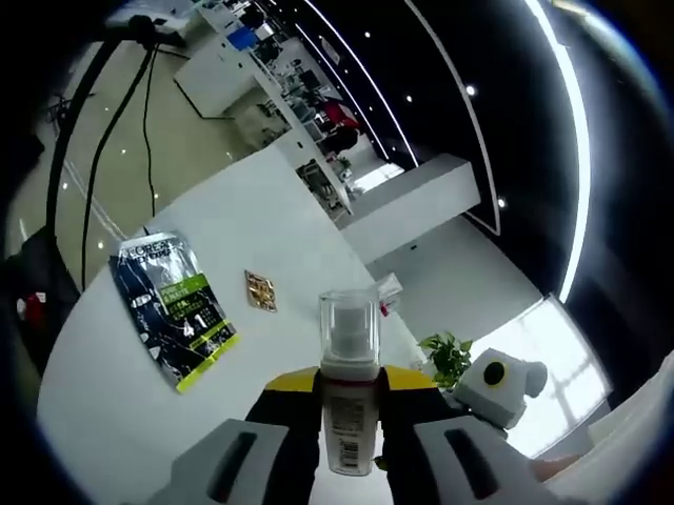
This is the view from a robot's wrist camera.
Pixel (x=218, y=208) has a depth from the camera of 32.4 cm.
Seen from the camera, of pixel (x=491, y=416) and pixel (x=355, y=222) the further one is pixel (x=355, y=222).
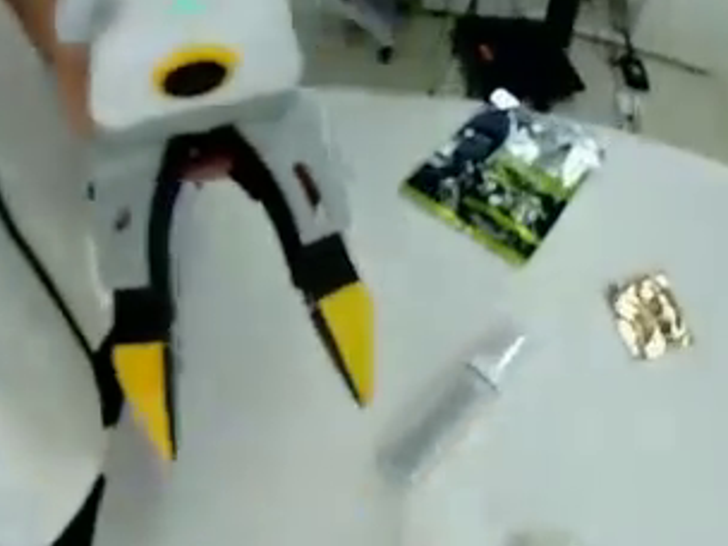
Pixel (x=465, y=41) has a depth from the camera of 155.7 cm.
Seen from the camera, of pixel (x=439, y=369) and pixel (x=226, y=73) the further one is pixel (x=439, y=369).
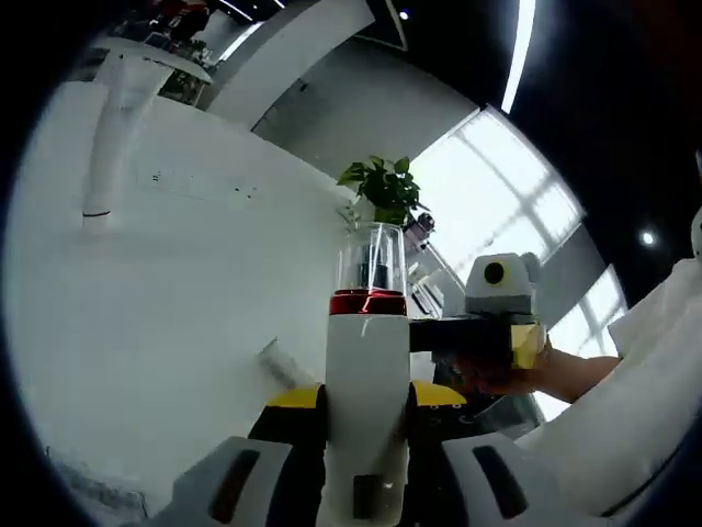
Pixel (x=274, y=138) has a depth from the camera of 264.0 cm.
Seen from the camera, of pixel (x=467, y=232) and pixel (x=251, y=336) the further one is pixel (x=467, y=232).
